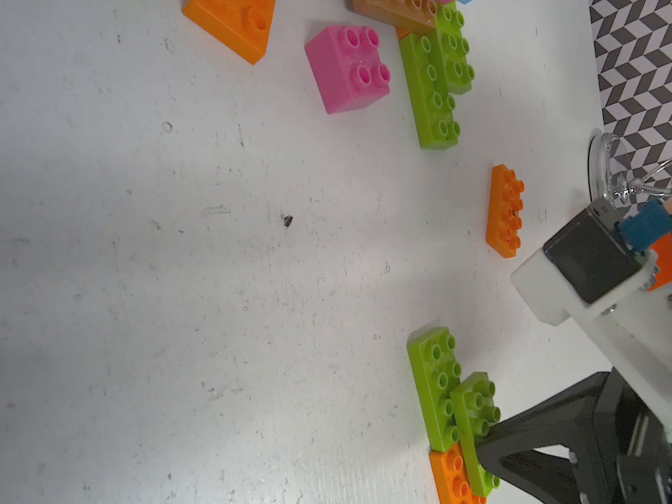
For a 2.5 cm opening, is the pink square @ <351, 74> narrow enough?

no

